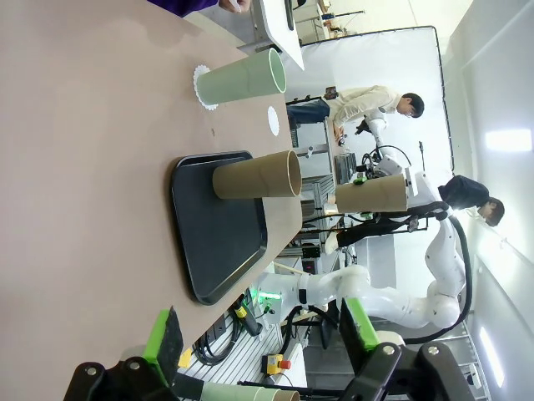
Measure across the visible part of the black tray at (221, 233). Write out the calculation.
Physical size ~ 26.3 cm
Edges: (207, 155), (232, 285)
Size in the image = sqrt((232 - 207)**2 + (285 - 155)**2) = 132 px
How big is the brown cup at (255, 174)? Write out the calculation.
Physical size ~ 17.1 cm
Edges: (212, 176), (301, 173)
Size in the image = sqrt((301 - 212)**2 + (176 - 173)**2) = 89 px
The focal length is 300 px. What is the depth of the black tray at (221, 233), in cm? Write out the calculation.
Depth = focal length * physical size / size in the image = 300 * 26.3 / 132 = 59.8 cm
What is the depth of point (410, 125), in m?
3.095
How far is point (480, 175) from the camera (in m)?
3.166
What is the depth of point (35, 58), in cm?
23.6
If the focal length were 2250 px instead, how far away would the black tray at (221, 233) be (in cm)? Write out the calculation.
Depth = focal length * physical size / size in the image = 2250 * 26.3 / 132 = 448.3 cm
